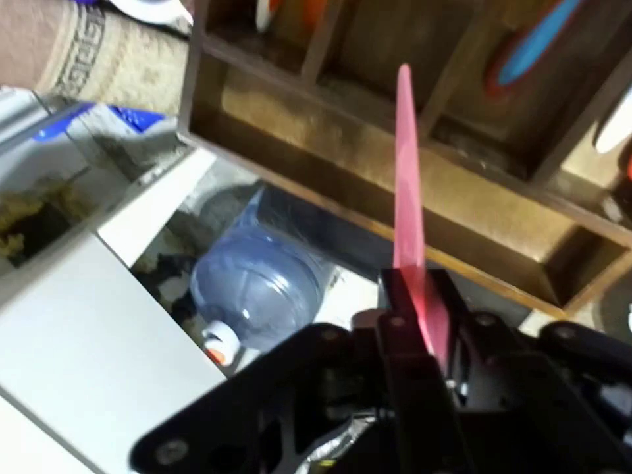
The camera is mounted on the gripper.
Query: What's nearer the camera in this picture, point (118,263) or point (160,137)?
Result: Going with point (118,263).
Query: Please determine whether point (623,255) is closer to the camera than point (517,343).
Result: no
Query: Farther one, point (218,446) or point (481,157)?
Result: That would be point (481,157).
Query: Along the viewing direction, how far away is point (325,39)? Answer in centimeters. No need to be exact.
Result: It's roughly 27 cm from the lens.
Query: Point (118,263) and point (325,39): distance? Answer in centimeters. No need to be exact.
Result: ~56 cm
Query: Point (517,343) is how far from point (623,255)? Answer in centimeters. No need to be exact.
Result: Straight line: 21 cm.
Query: Point (481,157) is how far from point (160,137)? Answer in centimeters. No need to be exact.
Result: I get 112 cm.
